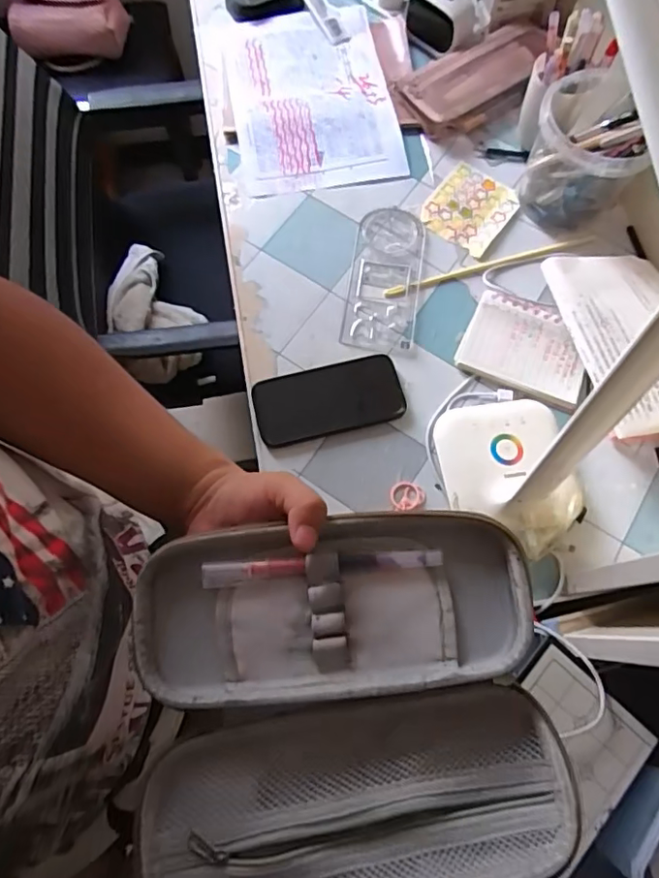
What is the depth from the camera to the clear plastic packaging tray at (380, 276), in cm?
66.9
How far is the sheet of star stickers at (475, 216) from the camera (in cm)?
70.1
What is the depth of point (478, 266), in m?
0.668
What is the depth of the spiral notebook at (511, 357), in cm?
63.2
